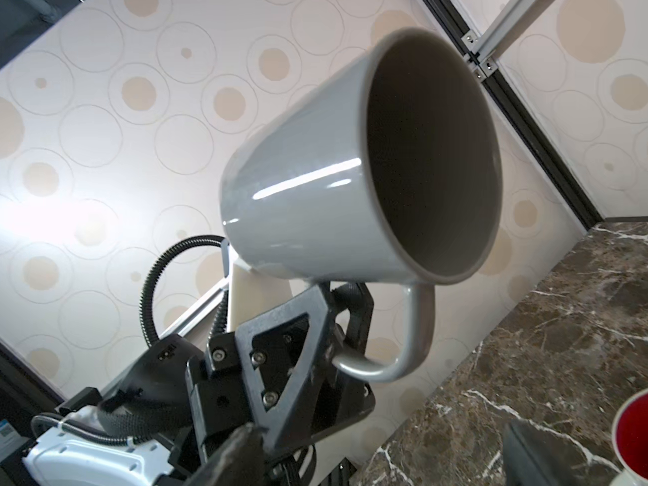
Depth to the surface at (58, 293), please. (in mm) Approximately 709 millimeters.
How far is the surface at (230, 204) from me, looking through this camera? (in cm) Somewhere near 16.6 centimeters.
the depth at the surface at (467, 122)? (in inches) Somewhere near 5.0 inches.
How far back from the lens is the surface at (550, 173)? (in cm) The depth is 65.9 centimeters.
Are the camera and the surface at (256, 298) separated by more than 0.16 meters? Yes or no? yes
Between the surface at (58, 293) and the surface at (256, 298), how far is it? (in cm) I get 63.8 centimeters.
